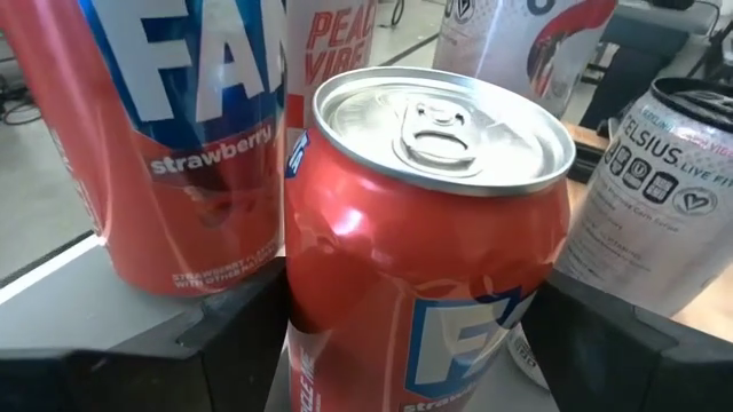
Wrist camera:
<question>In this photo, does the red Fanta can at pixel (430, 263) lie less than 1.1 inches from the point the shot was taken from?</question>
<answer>No</answer>
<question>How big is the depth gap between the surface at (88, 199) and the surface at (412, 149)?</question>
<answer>1.5 inches.</answer>
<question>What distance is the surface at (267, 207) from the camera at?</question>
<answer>It's about 4.9 inches away.</answer>
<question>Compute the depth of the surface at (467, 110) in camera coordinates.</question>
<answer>Somewhere near 3.2 inches.</answer>
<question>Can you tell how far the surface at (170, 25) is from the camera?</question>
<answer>Roughly 2.9 inches.</answer>
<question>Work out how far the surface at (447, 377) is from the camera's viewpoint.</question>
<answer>Close to 3.2 inches.</answer>
